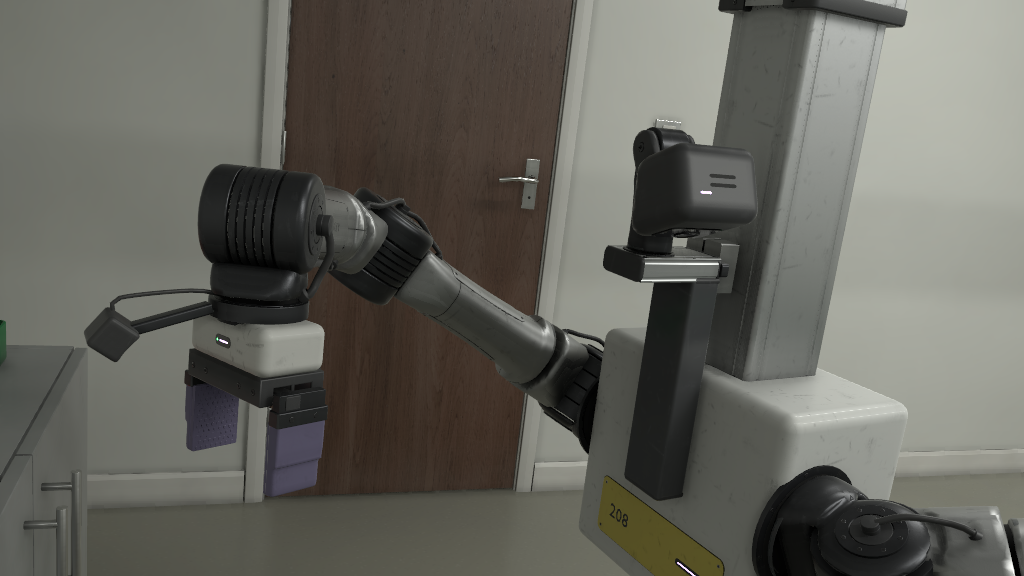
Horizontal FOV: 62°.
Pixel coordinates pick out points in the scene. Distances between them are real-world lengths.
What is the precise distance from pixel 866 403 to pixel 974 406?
114.15 inches

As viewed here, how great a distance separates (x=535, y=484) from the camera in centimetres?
281.0

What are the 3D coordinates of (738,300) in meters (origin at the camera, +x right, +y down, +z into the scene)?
(0.233, 0.013, 0.880)

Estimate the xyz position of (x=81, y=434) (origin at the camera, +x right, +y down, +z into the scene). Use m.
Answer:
(-0.667, 0.227, 1.324)

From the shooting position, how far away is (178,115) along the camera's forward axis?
87.73 inches

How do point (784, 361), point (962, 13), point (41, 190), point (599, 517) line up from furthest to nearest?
point (962, 13) > point (41, 190) > point (599, 517) > point (784, 361)

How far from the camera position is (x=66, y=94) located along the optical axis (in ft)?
7.020

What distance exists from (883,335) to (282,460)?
2946mm

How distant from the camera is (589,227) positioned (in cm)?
265.7

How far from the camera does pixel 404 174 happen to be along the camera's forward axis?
8.023 ft

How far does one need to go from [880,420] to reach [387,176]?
1802mm

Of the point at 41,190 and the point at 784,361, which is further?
the point at 41,190

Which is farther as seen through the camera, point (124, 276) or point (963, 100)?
point (963, 100)

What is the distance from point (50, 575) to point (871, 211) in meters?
2.687

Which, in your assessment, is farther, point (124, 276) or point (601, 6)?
point (601, 6)

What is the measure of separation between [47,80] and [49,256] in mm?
447

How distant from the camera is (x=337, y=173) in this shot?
7.836 feet

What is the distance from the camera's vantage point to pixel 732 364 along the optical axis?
0.888 meters

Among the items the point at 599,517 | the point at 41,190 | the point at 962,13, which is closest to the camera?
the point at 599,517

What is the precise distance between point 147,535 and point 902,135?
2.675 meters

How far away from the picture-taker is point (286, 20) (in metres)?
2.240

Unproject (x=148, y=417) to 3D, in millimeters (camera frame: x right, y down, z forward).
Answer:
(-1019, 363, 2396)

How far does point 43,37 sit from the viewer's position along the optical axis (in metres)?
2.095
